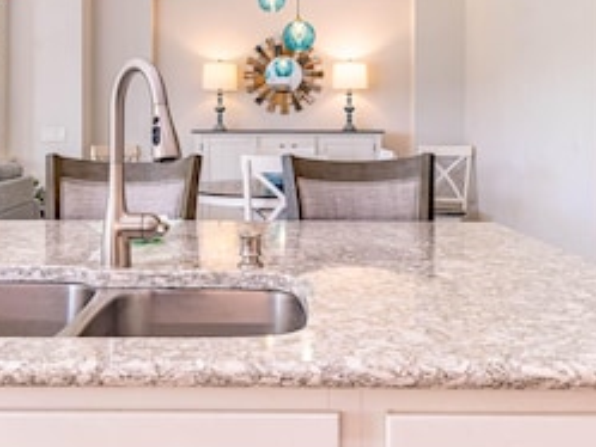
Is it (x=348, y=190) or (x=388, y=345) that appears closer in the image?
(x=388, y=345)

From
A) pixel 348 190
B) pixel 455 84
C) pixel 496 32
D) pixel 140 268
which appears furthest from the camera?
pixel 455 84

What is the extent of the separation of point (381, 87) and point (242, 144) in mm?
1383

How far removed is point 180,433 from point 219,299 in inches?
19.0

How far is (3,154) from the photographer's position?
5.73 m

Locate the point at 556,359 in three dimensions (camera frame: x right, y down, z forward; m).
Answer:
(0.30, 0.16, 0.91)

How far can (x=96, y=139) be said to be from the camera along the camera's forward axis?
20.8 ft

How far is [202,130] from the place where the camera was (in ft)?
20.6

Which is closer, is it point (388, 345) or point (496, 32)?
point (388, 345)

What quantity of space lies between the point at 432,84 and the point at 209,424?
5831mm

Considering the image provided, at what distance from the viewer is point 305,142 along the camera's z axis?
20.3ft

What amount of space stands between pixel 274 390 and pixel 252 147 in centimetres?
543

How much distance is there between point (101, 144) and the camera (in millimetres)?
6228

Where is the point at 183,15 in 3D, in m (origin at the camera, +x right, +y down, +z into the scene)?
(-1.05, -1.89, 6.29)

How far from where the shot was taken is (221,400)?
907mm

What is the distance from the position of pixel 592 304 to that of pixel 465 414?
37cm

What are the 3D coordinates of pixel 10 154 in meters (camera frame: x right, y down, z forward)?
(-2.37, -0.58, 5.81)

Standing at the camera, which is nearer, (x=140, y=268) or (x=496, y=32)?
(x=140, y=268)

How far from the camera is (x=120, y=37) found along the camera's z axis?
241 inches

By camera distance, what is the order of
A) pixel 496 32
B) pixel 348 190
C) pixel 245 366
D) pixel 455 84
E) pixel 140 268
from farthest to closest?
pixel 455 84, pixel 496 32, pixel 348 190, pixel 140 268, pixel 245 366

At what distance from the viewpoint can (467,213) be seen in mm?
5664

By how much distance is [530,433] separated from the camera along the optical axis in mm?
923

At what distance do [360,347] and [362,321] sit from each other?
12cm
